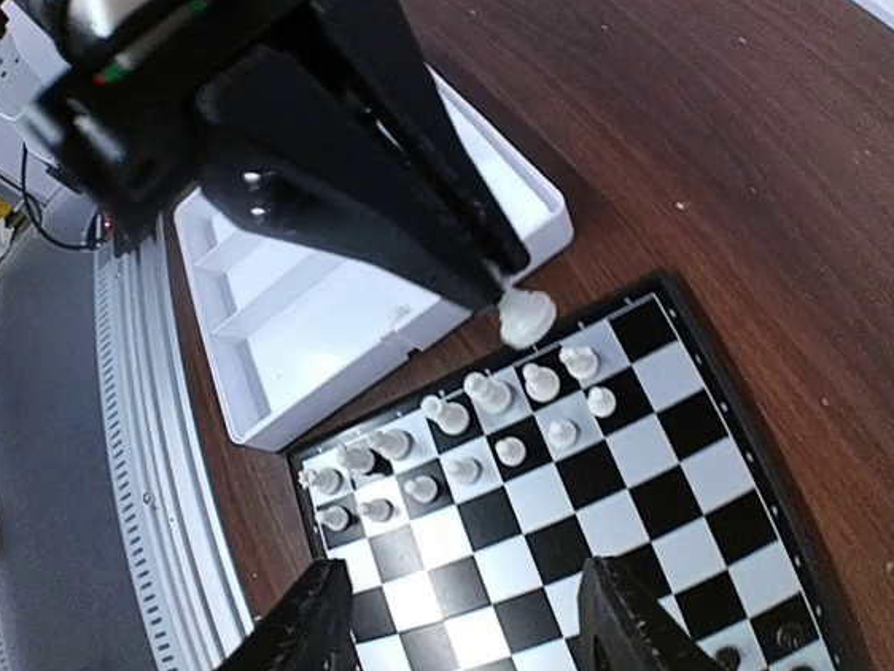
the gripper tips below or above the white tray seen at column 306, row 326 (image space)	below
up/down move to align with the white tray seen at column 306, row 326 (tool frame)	down by 0.095 metres
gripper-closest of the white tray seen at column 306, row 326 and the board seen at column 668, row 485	the board
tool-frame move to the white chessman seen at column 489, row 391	right by 0.015 metres, then down by 0.075 metres, then forward by 0.183 metres
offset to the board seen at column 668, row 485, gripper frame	right by 0.111 metres, then down by 0.110 metres, then forward by 0.139 metres
